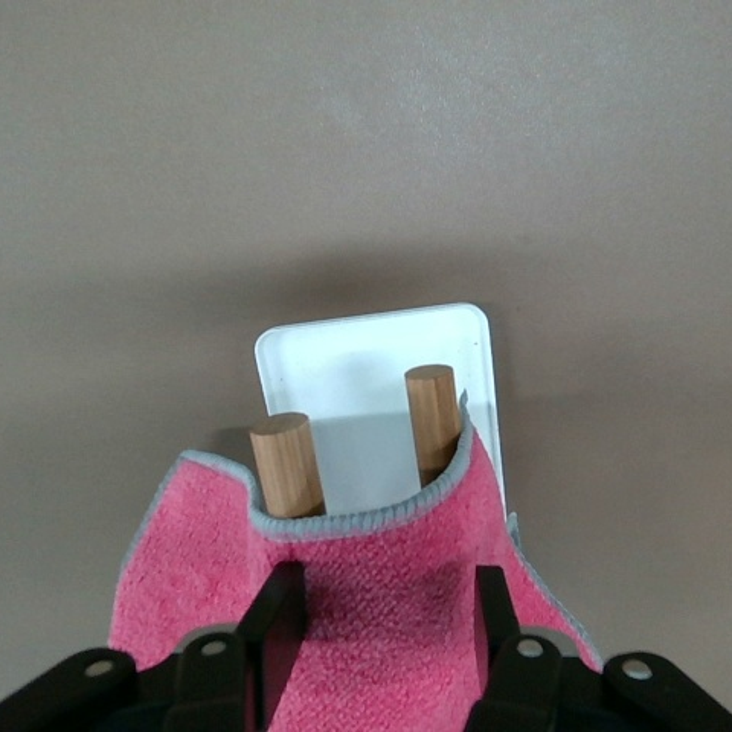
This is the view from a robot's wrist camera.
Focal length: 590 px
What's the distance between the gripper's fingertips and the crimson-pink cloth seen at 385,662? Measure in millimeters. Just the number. 18
